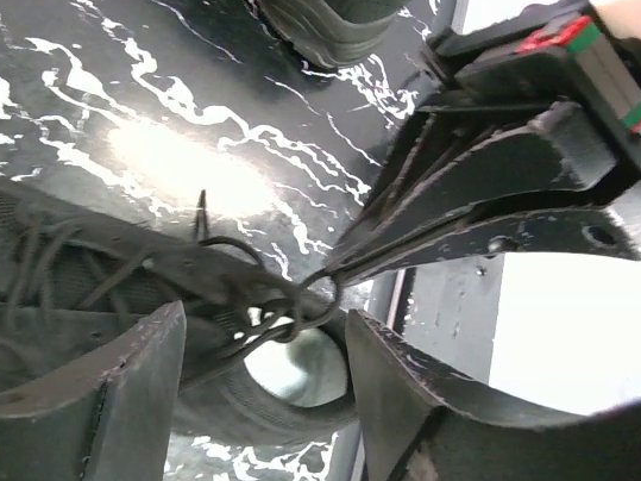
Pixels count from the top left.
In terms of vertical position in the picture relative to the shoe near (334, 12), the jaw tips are further down.
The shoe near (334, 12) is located 27 centimeters from the end effector's fingertips.
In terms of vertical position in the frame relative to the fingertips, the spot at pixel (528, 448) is further down.
